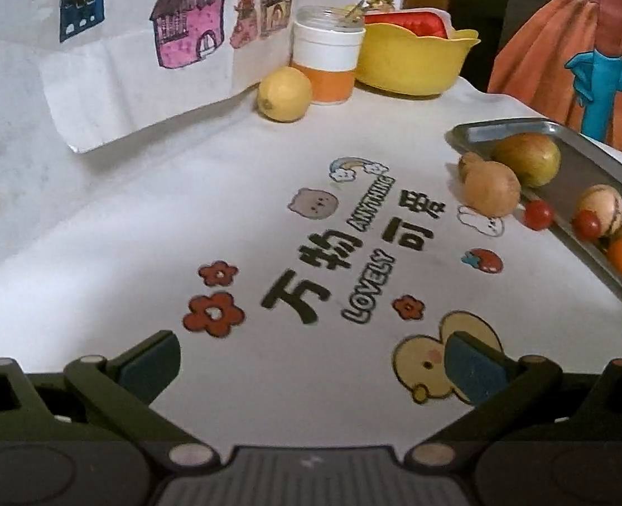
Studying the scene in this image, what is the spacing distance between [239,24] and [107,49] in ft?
0.450

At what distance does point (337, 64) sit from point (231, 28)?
0.491ft

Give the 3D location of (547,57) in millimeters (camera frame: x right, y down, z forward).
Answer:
(506, -410, 704)

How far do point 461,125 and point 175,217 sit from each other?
0.330 meters

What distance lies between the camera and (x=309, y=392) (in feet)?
0.579

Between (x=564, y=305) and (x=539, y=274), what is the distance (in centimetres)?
3.2

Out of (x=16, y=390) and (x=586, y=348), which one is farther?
(x=586, y=348)

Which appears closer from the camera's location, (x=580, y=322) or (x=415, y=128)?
(x=580, y=322)

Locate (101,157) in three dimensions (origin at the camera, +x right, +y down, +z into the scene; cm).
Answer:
(-14.9, -6.6, 26.1)

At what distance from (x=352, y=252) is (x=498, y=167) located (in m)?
0.143

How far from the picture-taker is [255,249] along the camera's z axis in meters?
0.248

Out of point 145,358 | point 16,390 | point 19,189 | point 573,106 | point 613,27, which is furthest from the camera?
point 573,106

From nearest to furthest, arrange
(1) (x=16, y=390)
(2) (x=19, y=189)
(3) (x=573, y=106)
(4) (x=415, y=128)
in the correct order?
(1) (x=16, y=390), (2) (x=19, y=189), (4) (x=415, y=128), (3) (x=573, y=106)

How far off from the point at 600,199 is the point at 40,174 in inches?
16.49

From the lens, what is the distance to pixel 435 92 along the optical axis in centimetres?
51.4

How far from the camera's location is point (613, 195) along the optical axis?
0.919ft

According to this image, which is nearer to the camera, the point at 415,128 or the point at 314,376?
the point at 314,376

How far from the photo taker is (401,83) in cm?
48.9

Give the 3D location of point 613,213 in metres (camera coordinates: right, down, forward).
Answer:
(0.253, -0.030, 0.278)

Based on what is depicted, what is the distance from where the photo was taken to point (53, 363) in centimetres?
16.3

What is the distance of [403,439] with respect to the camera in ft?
0.528

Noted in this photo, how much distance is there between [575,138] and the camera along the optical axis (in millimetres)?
436

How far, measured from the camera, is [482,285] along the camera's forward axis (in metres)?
0.244
